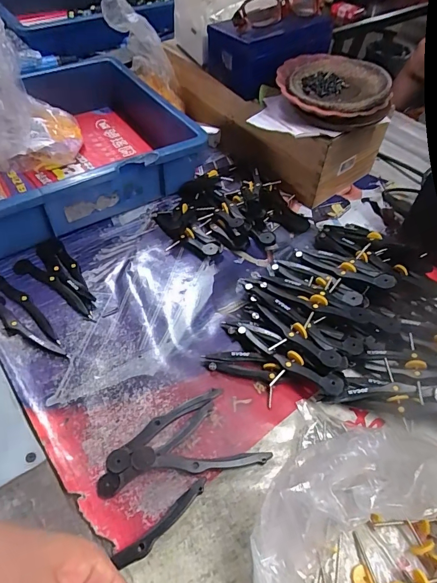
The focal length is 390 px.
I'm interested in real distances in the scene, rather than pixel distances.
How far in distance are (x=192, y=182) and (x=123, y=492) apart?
0.37 metres

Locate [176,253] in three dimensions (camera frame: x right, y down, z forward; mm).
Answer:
(-50, -46, 464)

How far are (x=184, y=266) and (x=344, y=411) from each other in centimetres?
23.0

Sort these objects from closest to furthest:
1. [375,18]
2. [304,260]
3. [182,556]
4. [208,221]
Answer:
1. [182,556]
2. [304,260]
3. [208,221]
4. [375,18]

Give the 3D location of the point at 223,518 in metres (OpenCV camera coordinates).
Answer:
(0.004, 0.174, 0.298)

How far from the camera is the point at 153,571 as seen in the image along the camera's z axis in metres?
0.28

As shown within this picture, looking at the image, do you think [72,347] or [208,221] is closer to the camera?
[72,347]

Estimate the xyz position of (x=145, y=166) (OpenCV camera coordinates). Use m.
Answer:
(-0.086, -0.147, 0.458)

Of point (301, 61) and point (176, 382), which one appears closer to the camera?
point (176, 382)

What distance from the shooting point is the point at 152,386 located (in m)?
0.36

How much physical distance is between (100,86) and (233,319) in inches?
17.23

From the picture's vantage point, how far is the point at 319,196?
1.651 feet

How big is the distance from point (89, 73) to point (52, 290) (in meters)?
0.37

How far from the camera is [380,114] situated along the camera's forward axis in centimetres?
44.2

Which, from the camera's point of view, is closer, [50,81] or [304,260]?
[304,260]

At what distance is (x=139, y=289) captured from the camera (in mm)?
429

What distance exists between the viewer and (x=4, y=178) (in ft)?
1.71

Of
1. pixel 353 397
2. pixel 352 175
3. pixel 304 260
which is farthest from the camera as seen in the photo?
pixel 352 175

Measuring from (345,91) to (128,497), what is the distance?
48.4 centimetres

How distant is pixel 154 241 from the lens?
1.553ft

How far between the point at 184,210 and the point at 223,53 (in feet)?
0.64

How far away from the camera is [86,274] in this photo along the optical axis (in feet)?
1.43

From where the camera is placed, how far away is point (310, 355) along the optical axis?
0.35m
